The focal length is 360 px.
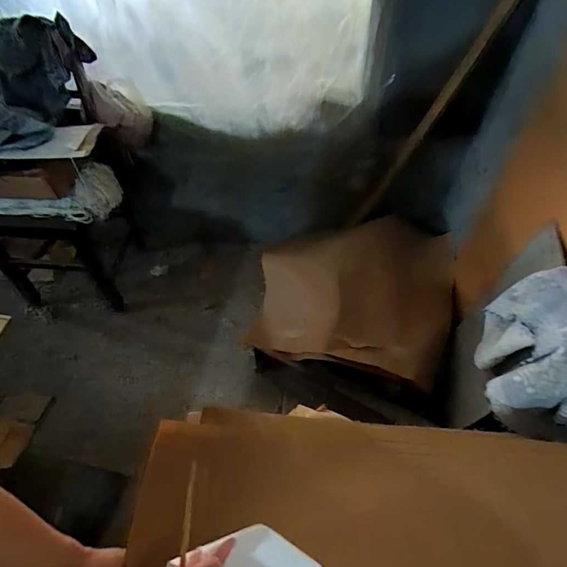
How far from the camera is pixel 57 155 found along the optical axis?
1.051 metres

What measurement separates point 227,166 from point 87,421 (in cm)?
109.9

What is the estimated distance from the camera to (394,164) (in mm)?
1470

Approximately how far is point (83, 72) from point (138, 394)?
42.63 inches

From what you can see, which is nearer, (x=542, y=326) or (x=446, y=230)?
(x=542, y=326)

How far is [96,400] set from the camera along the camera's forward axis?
1.321 metres

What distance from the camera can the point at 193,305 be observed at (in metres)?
1.655

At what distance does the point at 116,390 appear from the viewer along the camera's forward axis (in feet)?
4.397

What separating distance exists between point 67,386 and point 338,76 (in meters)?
1.406

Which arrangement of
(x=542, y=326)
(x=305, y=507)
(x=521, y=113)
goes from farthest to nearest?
1. (x=521, y=113)
2. (x=542, y=326)
3. (x=305, y=507)

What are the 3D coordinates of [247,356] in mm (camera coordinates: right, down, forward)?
(-134, 282, 1393)

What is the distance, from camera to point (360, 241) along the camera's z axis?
5.370ft

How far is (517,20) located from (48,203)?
1.488 m

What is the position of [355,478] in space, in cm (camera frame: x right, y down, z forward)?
(11.7, 31.7, 56.7)

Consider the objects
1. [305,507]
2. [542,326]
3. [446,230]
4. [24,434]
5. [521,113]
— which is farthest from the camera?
[446,230]

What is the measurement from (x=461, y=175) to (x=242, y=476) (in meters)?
1.299

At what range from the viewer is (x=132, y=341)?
4.911 ft

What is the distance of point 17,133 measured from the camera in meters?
1.077

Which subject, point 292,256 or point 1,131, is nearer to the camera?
point 1,131

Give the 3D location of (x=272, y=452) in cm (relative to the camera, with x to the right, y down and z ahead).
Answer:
(-1.7, 27.6, 58.0)

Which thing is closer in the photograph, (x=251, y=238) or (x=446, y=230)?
(x=446, y=230)

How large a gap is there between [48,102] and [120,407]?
1060 mm

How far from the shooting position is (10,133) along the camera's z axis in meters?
1.078
